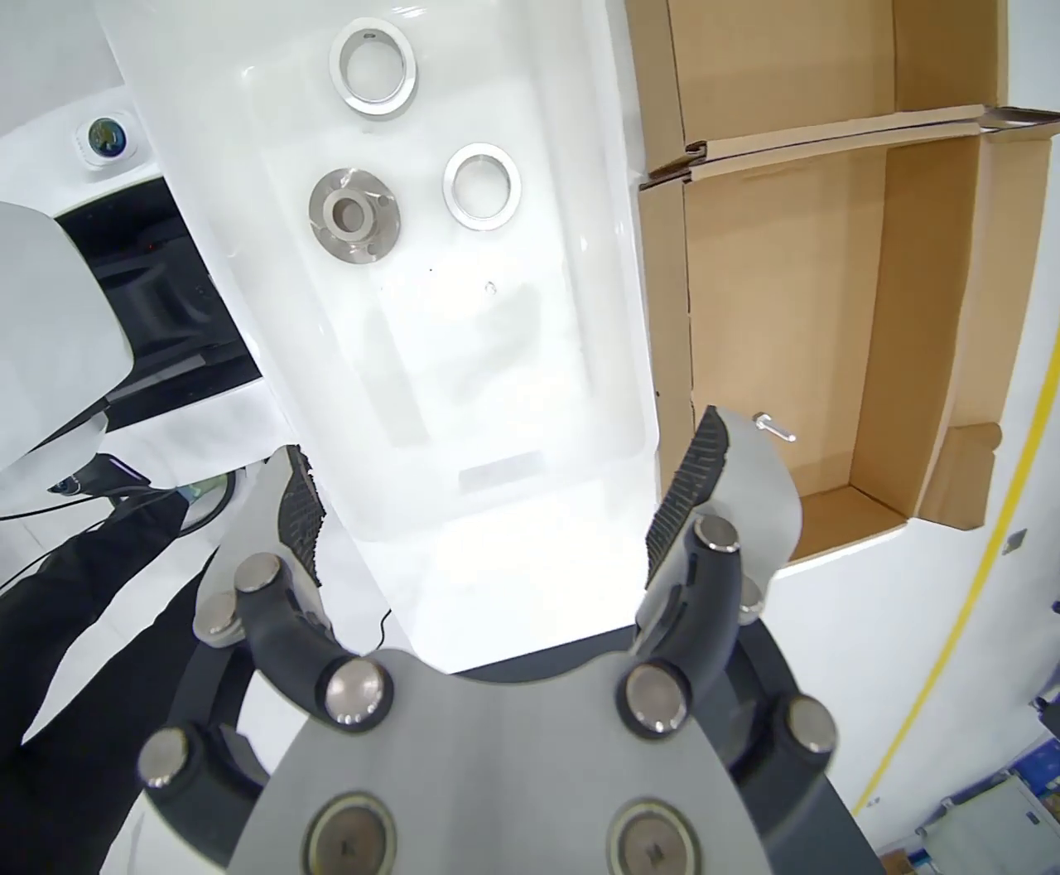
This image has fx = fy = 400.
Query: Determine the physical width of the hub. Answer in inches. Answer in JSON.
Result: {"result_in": 2.2}
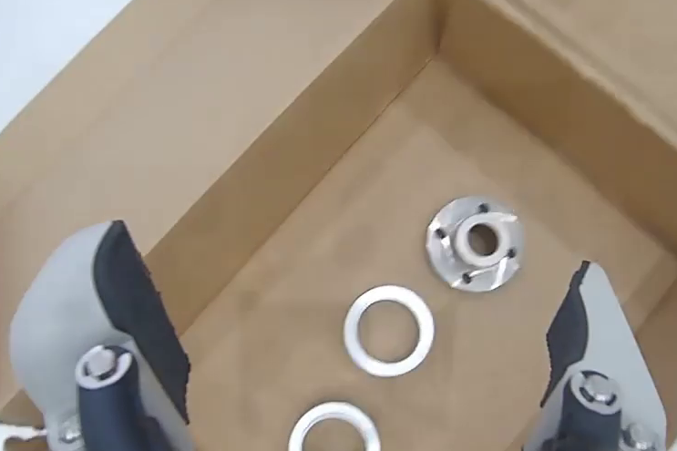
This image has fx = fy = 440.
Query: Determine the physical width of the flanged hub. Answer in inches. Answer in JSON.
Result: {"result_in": 2.2}
